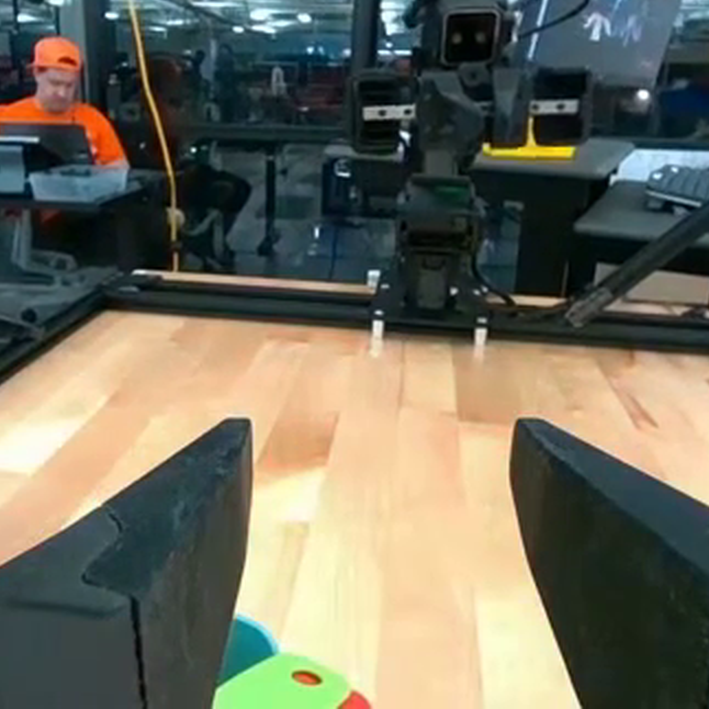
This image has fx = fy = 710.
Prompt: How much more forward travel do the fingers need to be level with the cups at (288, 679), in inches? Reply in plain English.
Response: In the pointing direction, the distance still to close between the jaws and the cups at (288, 679) is 3.0 in.

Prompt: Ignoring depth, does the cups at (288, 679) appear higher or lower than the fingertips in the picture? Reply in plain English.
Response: In the picture, the cups at (288, 679) appears lower than the fingertips.

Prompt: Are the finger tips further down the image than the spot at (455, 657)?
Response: No.

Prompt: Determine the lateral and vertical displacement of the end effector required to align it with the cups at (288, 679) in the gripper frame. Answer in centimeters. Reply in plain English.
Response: Aligning the claw with the cups at (288, 679) in the gripper's frame takes 1.8 cm to the left and 12.9 cm down.

